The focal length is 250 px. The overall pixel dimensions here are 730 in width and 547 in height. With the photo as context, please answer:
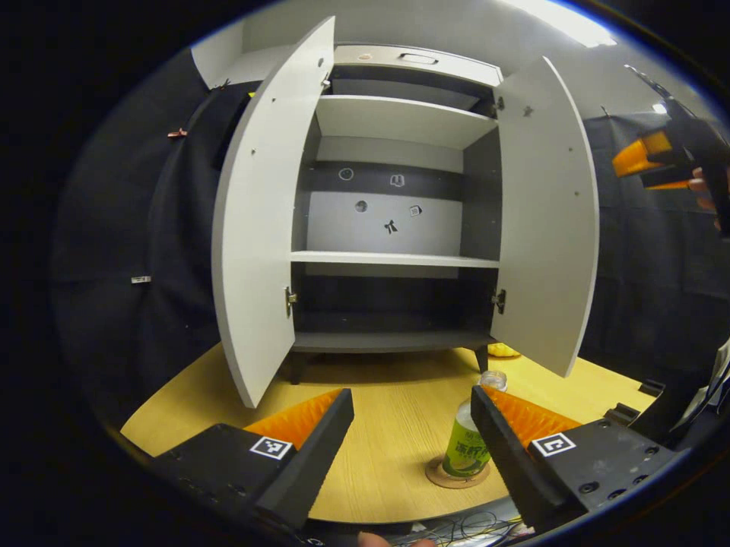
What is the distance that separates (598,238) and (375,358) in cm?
62.1

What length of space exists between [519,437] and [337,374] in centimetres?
55.2

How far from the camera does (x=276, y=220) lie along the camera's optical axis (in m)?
0.369

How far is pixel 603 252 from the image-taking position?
0.672 metres

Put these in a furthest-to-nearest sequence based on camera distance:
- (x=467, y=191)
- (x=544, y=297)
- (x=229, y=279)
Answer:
(x=467, y=191) → (x=544, y=297) → (x=229, y=279)

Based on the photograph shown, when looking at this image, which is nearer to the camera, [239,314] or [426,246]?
[239,314]

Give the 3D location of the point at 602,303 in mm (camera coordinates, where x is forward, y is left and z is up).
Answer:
(675, -1025, -151)

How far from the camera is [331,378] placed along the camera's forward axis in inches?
21.26

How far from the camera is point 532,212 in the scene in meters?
0.366

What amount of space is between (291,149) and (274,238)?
189mm

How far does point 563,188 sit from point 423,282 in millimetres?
515

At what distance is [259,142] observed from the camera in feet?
0.796

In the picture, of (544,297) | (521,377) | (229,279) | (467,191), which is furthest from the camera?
(467,191)

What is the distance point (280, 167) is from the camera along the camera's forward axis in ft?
1.129

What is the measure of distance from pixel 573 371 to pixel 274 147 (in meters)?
0.891

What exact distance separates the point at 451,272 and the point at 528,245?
353 mm

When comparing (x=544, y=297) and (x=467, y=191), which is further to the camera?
(x=467, y=191)

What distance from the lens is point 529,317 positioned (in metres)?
0.368

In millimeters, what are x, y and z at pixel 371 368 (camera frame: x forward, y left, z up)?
(597, -9, -282)

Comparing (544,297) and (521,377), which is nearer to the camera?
(544,297)

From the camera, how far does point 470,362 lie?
23.69 inches

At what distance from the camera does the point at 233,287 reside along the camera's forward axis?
0.776 ft

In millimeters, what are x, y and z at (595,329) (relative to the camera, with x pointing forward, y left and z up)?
(698, -1022, -293)
